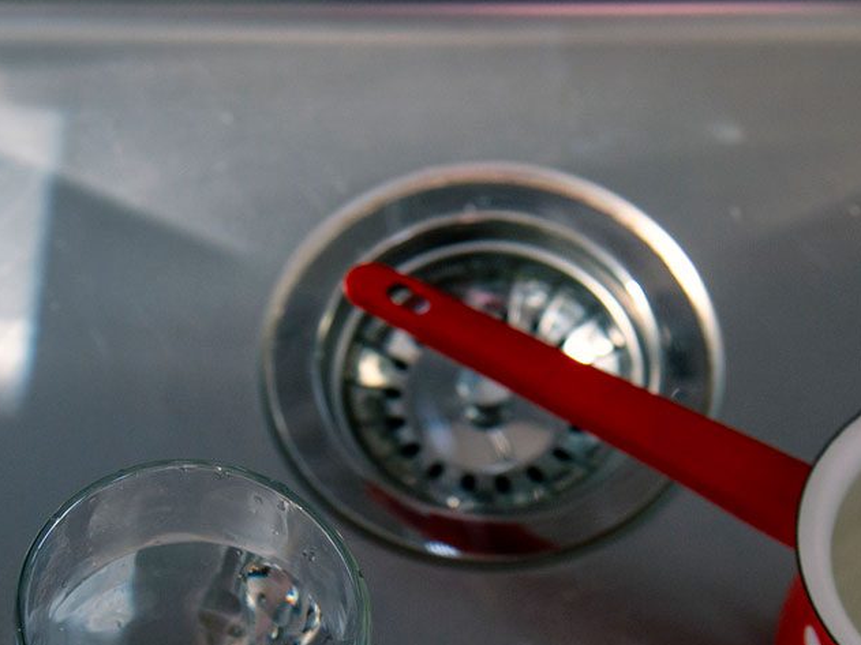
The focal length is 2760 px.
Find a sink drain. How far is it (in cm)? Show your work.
Position in the image: (460, 417)
Edges: (283, 447), (692, 267)
Size in pixels = √((692 − 283)² + (447 − 267)²) = 447 px
Real size ≈ 10.8 cm
Distance = focal length × real size ÷ size in pixels = 2760 × 10.8 ÷ 447 = 66.7 cm
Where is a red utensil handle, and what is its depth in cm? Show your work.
Position in the image: (594, 400)
Edges: (348, 273), (794, 505)
Size in pixels = √((794 − 348)² + (505 − 273)²) = 503 px
Real size ≈ 11.1 cm
Distance = focal length × real size ÷ size in pixels = 2760 × 11.1 ÷ 503 = 60.9 cm
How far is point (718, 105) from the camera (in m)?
0.694
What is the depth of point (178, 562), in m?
0.616
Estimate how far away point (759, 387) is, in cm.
65.9
